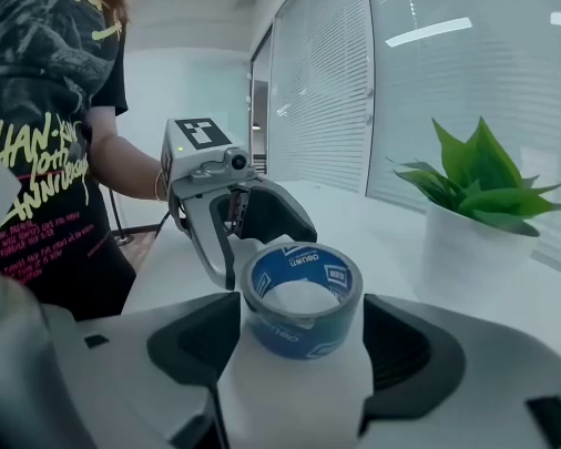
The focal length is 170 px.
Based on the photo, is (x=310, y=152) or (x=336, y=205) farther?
(x=310, y=152)

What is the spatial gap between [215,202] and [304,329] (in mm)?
136

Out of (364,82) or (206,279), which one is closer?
(206,279)

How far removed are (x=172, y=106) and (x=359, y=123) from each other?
230.5 cm

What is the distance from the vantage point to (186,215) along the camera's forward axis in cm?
14.8

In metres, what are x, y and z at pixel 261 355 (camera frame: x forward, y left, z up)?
(0.107, 0.016, -0.096)

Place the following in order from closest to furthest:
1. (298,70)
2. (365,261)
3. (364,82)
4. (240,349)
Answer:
(240,349)
(365,261)
(364,82)
(298,70)

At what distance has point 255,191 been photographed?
203 mm

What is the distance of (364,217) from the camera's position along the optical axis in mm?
358

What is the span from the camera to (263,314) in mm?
98

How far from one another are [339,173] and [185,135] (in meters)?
0.64

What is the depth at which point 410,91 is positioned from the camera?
315mm

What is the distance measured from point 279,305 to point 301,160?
0.94 meters

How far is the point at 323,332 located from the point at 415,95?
60.4cm

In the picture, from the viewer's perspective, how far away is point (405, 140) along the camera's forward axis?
1.258 ft

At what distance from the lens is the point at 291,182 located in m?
0.82

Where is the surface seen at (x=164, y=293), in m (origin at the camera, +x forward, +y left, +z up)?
(0.160, 0.127, -0.075)

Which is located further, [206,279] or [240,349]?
[206,279]

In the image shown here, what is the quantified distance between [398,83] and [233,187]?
58.8cm

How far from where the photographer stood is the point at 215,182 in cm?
17.8

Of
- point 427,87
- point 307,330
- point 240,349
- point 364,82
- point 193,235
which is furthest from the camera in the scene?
point 364,82

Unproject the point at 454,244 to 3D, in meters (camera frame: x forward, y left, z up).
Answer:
(0.086, -0.127, -0.017)

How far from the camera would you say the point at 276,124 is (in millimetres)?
1213
